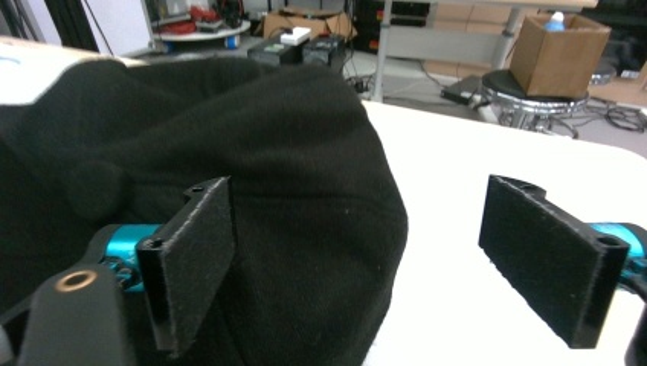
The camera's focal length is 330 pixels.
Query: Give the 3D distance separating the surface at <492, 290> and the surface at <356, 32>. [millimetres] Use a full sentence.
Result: The surface at <492, 290> and the surface at <356, 32> are 2757 millimetres apart.
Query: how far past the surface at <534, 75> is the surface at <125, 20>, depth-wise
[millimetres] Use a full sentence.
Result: Measured from the camera, the surface at <125, 20> sits behind the surface at <534, 75> by 1200 millimetres.
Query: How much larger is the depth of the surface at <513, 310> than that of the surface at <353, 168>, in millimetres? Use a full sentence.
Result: The surface at <513, 310> is more remote from the camera than the surface at <353, 168> by 35 millimetres.
